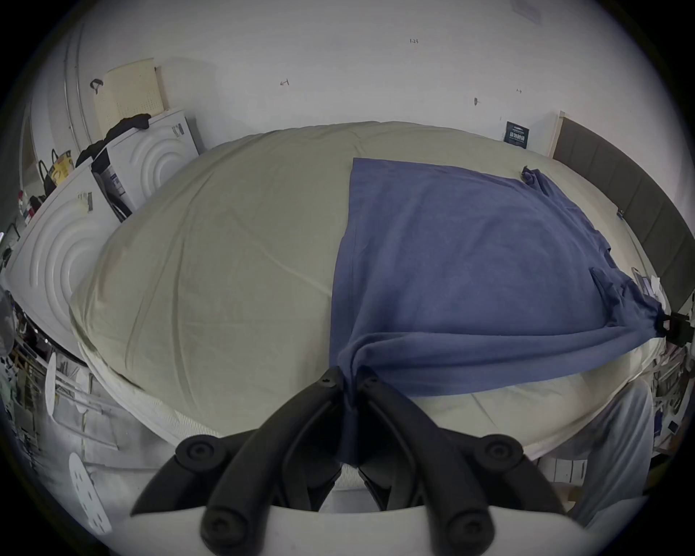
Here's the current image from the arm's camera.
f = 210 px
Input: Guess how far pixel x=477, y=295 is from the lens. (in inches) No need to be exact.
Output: around 7in
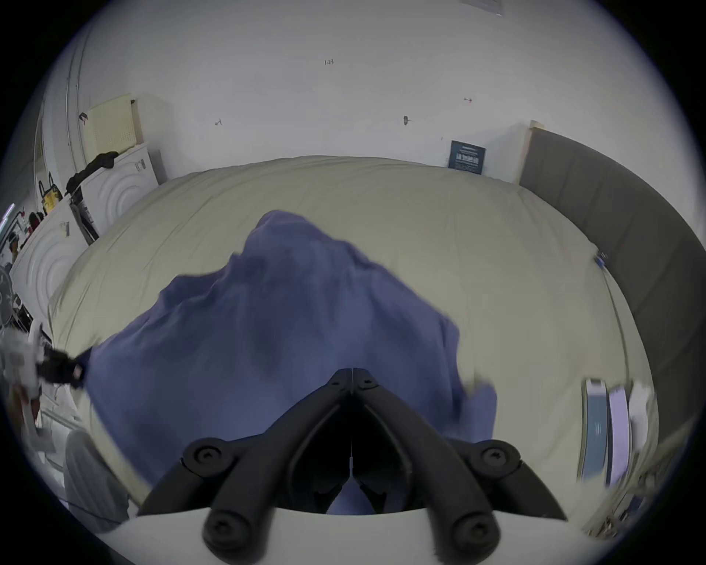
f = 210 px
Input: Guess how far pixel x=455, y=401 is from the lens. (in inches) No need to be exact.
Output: around 7in
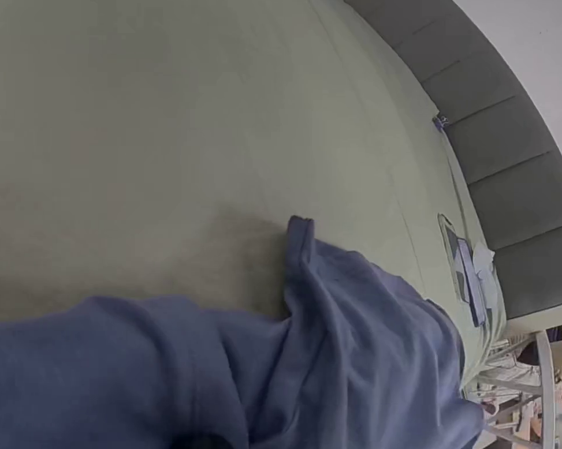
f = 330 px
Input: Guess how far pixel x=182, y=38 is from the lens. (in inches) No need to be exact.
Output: around 8in
